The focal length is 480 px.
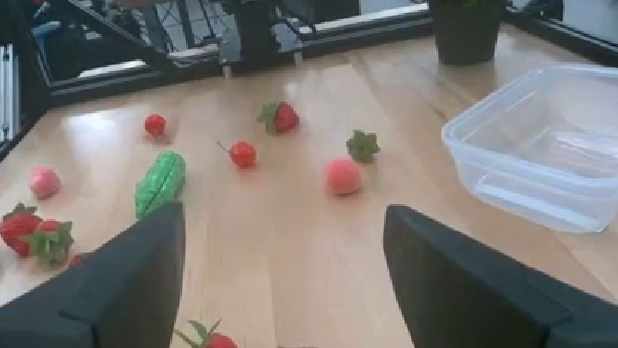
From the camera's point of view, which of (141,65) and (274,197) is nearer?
(274,197)

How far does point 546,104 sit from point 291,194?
232 mm

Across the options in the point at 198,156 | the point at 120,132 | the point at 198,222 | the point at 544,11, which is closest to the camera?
the point at 198,222

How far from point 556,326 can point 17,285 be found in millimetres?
395

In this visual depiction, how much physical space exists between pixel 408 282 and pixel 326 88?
21.16 inches

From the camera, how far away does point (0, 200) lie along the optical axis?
47.7 cm

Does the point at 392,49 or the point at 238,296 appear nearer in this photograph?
the point at 238,296

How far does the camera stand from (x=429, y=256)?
89 millimetres

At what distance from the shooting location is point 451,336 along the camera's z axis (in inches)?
3.31

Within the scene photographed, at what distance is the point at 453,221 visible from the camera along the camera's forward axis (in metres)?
0.36

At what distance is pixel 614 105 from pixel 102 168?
487 millimetres

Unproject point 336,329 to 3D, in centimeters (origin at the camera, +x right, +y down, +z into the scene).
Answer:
(1.5, 9.0, 28.7)

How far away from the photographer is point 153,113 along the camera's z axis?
62.9 cm

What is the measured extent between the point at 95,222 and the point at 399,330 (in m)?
0.28

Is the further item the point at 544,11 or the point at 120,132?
the point at 544,11

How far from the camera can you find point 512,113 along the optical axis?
419 mm

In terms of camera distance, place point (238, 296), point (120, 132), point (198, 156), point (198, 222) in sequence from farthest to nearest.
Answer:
point (120, 132), point (198, 156), point (198, 222), point (238, 296)

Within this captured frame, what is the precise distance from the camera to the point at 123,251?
2.91 inches

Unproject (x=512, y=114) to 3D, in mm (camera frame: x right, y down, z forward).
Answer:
(166, -50, 419)

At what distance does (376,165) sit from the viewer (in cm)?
44.1

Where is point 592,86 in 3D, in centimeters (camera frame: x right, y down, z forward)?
(23.3, -7.3, 42.7)

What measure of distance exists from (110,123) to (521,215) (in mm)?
507

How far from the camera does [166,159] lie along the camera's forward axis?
446mm
